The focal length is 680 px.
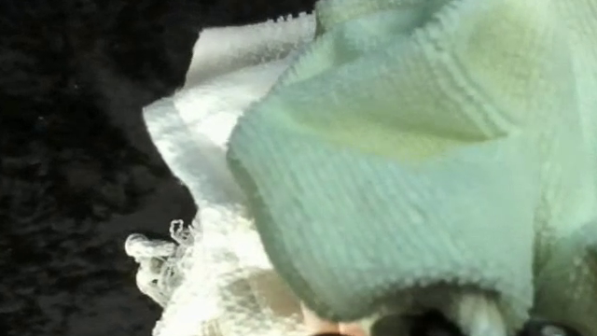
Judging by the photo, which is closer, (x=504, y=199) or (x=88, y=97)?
(x=504, y=199)

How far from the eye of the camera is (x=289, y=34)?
0.864 ft

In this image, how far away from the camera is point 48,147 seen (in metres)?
0.303

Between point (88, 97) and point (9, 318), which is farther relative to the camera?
point (9, 318)

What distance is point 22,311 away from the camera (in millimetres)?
349

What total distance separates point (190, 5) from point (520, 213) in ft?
0.578

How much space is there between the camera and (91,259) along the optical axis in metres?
0.333

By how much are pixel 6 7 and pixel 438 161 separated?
0.667 ft

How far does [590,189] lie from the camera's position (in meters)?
0.144

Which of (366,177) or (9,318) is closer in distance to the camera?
(366,177)

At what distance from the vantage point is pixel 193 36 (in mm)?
278

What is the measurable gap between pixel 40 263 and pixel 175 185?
3.24 inches

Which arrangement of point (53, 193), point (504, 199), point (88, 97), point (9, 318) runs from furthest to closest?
point (9, 318)
point (53, 193)
point (88, 97)
point (504, 199)

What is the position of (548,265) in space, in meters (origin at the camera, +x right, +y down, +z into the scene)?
(0.053, 0.021, 0.141)

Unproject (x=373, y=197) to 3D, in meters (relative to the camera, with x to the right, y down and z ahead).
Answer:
(0.015, 0.006, 0.134)

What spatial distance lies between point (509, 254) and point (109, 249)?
0.239 meters

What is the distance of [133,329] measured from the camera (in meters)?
0.355

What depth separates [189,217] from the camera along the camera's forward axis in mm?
320

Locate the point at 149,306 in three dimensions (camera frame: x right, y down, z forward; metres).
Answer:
(-0.075, 0.071, 0.348)

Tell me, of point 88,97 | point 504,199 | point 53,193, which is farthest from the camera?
point 53,193

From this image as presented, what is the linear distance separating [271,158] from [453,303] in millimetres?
46

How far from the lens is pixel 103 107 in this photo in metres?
0.293
